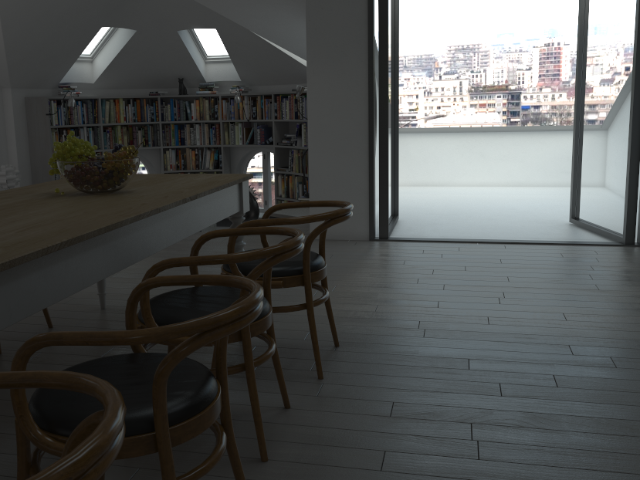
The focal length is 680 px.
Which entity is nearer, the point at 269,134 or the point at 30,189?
the point at 30,189

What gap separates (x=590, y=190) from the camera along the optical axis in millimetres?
21550

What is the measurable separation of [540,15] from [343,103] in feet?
55.6

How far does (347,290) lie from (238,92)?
6247 millimetres

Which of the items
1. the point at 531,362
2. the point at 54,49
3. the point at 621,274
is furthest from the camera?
the point at 54,49

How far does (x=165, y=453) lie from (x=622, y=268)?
411 centimetres

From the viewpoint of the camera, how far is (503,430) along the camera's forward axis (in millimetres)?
2500

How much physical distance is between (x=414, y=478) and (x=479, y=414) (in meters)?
0.54

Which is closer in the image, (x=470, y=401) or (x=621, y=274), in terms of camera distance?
(x=470, y=401)

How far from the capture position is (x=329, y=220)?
9.44 feet

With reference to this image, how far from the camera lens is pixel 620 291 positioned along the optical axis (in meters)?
4.26

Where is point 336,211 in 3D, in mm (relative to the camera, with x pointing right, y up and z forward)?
(68, 122, 2884)

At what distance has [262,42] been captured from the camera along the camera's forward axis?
9.14 m

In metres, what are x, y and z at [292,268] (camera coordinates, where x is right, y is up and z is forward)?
(-0.12, -0.12, 2.93)

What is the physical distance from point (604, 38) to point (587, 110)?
9.46 ft

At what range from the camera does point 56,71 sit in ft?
30.0

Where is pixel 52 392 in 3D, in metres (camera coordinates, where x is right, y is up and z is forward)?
(-0.65, -0.37, 1.66)

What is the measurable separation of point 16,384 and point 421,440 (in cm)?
158

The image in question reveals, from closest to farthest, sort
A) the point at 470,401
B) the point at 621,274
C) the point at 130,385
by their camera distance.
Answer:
the point at 130,385
the point at 470,401
the point at 621,274

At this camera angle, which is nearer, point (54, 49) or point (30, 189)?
point (30, 189)

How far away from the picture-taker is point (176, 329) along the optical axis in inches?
56.0

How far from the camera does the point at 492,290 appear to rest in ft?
14.2

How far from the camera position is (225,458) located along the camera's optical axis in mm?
2319
